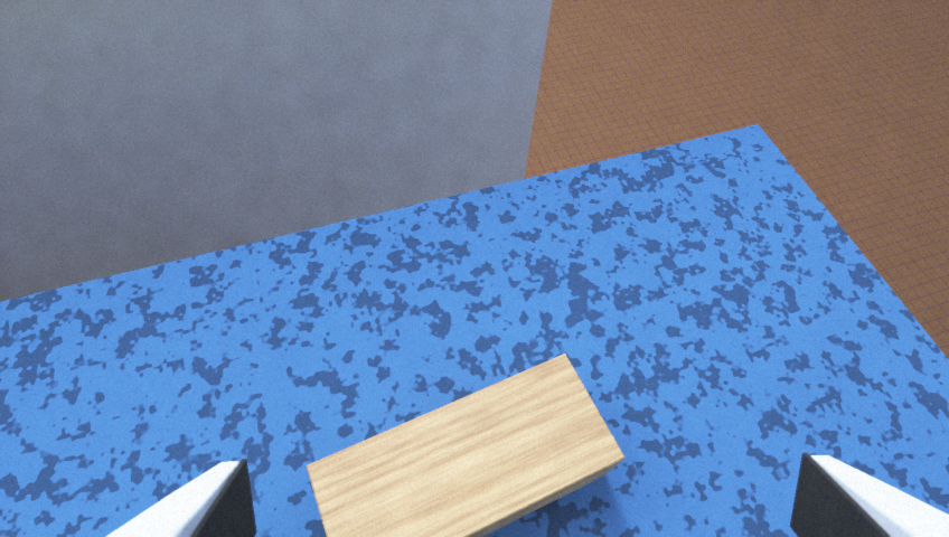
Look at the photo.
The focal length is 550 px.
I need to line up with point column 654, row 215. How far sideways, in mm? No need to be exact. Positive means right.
+100

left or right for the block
left

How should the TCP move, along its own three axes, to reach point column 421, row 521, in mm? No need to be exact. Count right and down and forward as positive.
[-30, +75, +81]

